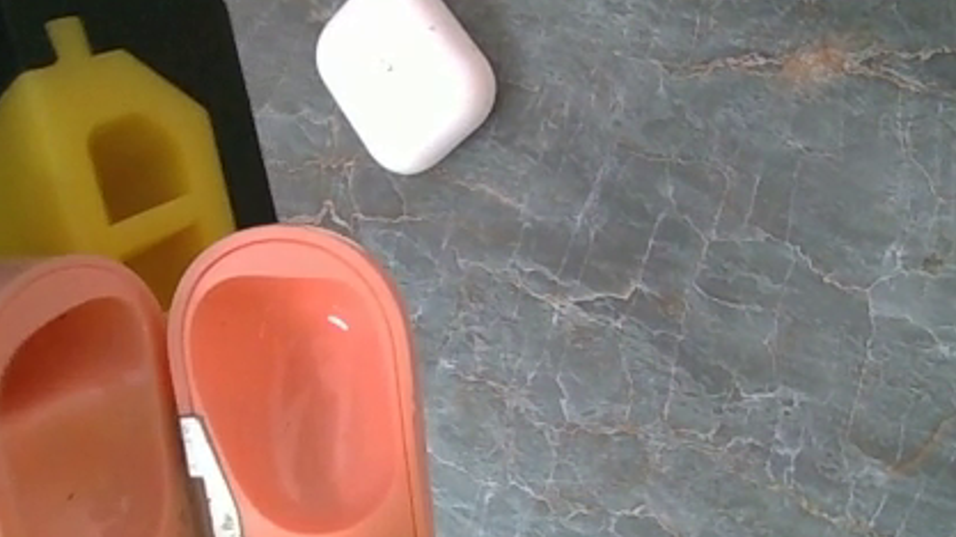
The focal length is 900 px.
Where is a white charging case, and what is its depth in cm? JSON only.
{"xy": [406, 67], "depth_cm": 26.1}
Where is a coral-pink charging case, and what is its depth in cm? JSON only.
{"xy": [21, 434], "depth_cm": 7.3}
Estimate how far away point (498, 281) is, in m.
0.263
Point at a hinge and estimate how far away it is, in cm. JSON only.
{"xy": [209, 515], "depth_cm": 8.5}
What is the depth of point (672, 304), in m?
0.238
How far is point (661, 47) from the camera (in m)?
0.246
